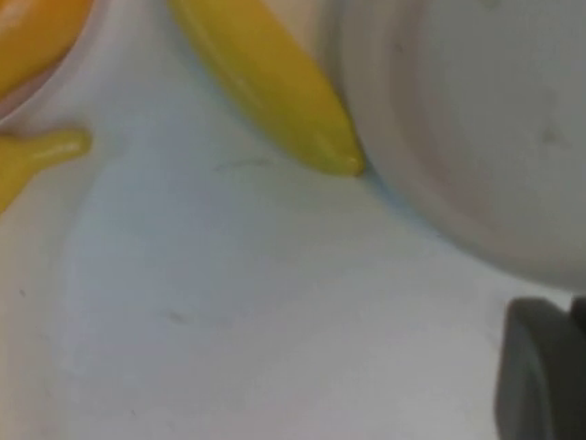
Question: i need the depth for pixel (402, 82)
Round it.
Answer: 34 cm from the camera.

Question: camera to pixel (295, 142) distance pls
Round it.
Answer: About 34 cm from the camera.

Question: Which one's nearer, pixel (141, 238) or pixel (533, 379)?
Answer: Looks like pixel (533, 379).

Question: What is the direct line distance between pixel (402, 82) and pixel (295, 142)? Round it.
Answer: Straight line: 5 cm.

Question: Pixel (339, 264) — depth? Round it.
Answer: Pixel (339, 264) sits about 34 cm away.

